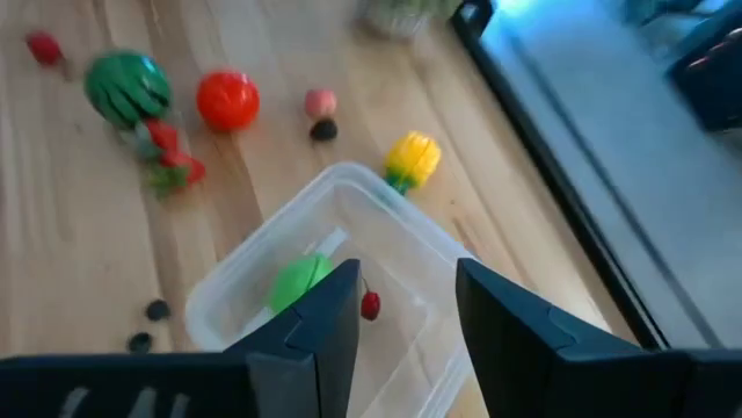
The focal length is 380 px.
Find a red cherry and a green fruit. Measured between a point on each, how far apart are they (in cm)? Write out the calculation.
Red cherry: pixel (372, 301), depth ≈ 31.4 cm
Green fruit: pixel (128, 86), depth ≈ 29.2 cm
Gap in the image plane ≈ 25.8 cm
Depth gap = 31.4 - 29.2 = 2.2 cm
Total distance = √(gap in the image plane² + depth gap²) = √(25.8² + 2.2²) = 25.9 cm
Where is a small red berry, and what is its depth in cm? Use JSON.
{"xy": [42, 44], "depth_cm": 32.8}
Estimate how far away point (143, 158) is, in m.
0.314
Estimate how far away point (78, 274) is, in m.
0.273
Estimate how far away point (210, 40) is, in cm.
40.3
